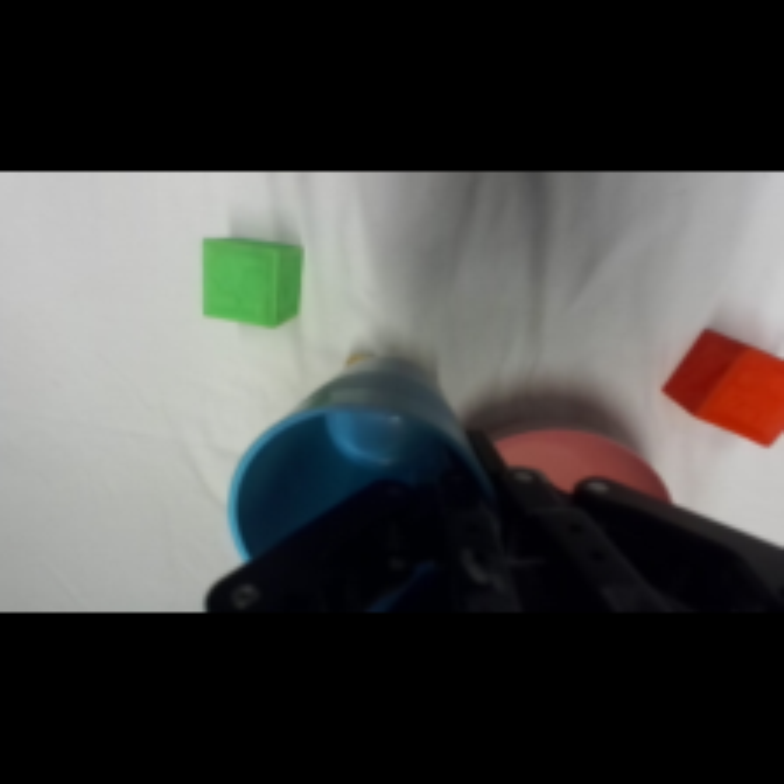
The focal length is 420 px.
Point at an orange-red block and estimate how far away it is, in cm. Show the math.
Pixel: (733, 386)
Endpoints: (716, 426), (748, 349)
Size in the image = √((748 - 716)² + (426 - 349)²) = 83 px
True size ≈ 5.5 cm
Distance = focal length × true size / size in the image = 420 × 5.5 / 83 = 27.8 cm
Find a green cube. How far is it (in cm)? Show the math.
Pixel: (250, 281)
Endpoints: (253, 239), (253, 323)
Size in the image = 323 - 239 = 84 px
True size ≈ 5.9 cm
Distance = focal length × true size / size in the image = 420 × 5.9 / 84 = 29.5 cm
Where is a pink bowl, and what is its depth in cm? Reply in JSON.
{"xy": [579, 460], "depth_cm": 36.2}
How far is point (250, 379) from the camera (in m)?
0.389
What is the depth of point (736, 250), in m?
0.298
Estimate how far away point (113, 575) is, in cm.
50.1
